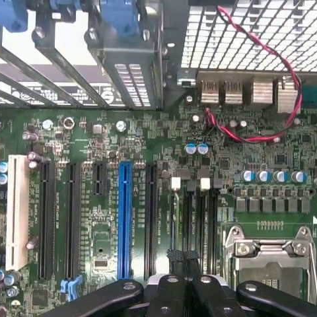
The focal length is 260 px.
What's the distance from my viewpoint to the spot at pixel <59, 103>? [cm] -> approx. 20.3 cm
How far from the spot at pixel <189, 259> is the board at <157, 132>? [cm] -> approx. 11.1 cm
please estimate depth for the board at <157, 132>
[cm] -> approx. 21.0 cm
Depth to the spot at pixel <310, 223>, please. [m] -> approx. 0.204 m
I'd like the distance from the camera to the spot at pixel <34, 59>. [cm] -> approx. 11.9 cm
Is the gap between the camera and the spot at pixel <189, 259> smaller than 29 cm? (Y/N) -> Y
